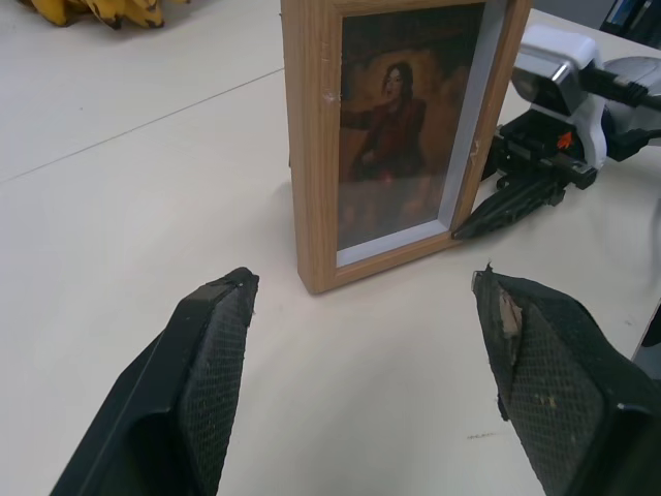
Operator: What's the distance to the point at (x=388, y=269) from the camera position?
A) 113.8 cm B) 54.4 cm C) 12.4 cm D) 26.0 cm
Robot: D
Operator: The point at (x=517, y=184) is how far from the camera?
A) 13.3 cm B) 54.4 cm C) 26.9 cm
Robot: C
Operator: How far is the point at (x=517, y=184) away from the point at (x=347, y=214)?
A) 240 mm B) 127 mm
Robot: B
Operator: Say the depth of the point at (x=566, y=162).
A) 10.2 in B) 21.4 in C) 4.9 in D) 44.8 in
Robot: A
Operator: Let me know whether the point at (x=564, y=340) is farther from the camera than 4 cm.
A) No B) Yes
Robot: B
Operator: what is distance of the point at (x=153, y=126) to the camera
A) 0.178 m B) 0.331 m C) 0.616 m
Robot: B
